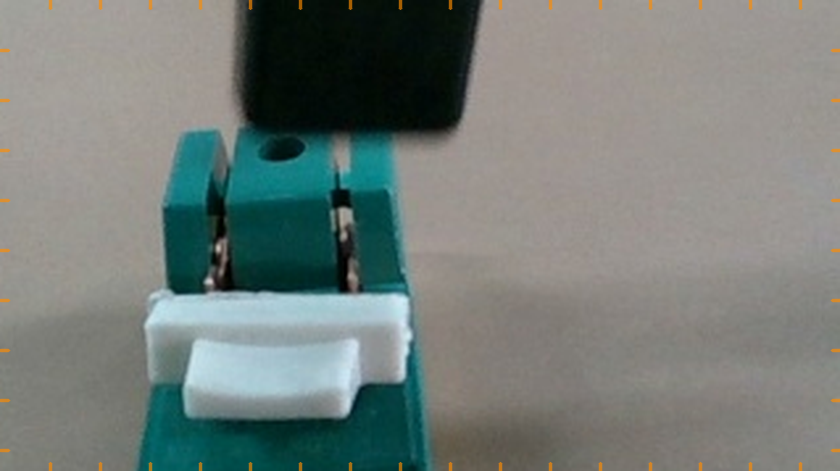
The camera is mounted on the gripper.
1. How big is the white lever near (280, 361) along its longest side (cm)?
3.8
